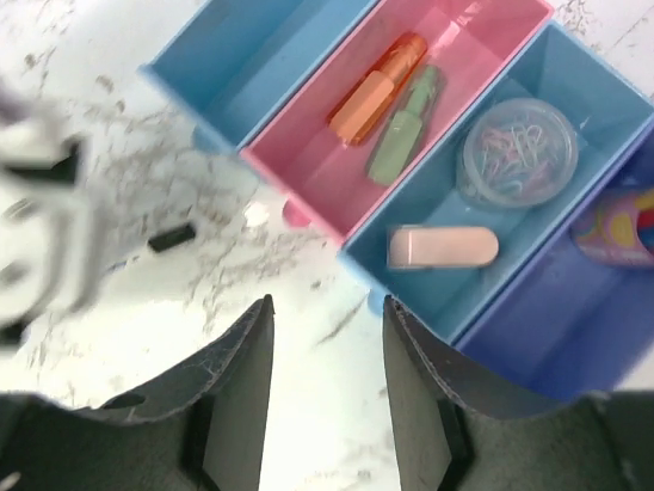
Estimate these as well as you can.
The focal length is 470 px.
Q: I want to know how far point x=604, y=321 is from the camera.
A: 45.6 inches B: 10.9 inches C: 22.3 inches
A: B
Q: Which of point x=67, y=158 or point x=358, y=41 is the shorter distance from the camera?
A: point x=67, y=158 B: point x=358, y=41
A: A
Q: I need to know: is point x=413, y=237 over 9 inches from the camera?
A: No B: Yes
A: B
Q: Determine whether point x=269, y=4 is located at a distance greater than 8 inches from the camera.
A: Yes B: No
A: A
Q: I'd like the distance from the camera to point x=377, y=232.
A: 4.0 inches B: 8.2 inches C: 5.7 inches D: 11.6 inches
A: D
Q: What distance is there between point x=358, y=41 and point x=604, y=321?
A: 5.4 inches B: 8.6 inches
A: B
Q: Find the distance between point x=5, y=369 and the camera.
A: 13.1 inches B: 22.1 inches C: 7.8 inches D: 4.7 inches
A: A
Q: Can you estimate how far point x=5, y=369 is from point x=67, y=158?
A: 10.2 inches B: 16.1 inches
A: A
